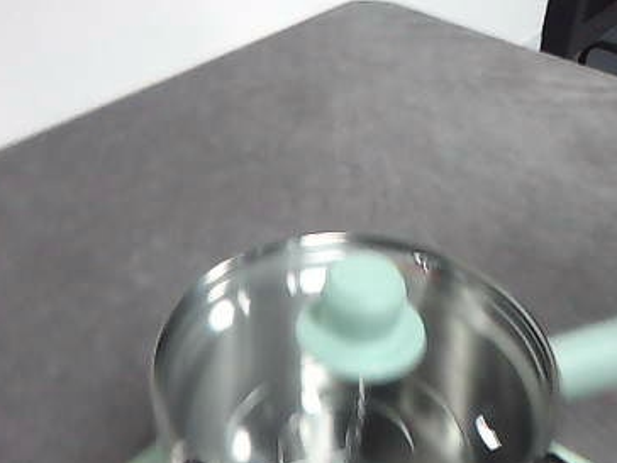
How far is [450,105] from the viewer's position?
0.79 meters

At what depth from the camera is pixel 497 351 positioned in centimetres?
34.0

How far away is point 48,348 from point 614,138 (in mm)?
548

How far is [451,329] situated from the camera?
1.177ft

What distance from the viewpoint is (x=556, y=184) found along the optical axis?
2.217 ft

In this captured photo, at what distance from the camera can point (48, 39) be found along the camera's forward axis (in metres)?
0.70

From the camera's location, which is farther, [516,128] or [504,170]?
[516,128]

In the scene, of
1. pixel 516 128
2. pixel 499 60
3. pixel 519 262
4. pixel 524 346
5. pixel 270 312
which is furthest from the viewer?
pixel 499 60

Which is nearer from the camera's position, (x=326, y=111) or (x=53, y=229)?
(x=53, y=229)

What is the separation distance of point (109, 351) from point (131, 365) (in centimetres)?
2.0

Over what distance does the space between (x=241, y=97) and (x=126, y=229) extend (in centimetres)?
23.4

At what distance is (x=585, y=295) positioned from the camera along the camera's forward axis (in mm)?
556

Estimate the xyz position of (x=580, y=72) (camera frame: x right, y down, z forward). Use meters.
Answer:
(0.304, -0.178, 0.859)

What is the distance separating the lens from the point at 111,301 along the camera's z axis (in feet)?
1.78

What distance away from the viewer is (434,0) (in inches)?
46.13

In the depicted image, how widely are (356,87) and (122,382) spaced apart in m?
0.44

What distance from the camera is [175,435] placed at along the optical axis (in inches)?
10.81

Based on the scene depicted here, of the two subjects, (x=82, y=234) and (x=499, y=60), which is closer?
(x=82, y=234)

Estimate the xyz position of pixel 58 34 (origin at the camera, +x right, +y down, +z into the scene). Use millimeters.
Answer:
(-213, -167, 702)

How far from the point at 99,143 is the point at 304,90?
21.3 centimetres

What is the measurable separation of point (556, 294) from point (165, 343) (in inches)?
13.65

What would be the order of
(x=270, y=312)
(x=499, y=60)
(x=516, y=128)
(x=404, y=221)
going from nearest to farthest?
1. (x=270, y=312)
2. (x=404, y=221)
3. (x=516, y=128)
4. (x=499, y=60)

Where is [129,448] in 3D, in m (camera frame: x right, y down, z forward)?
(-0.102, 0.124, 0.441)
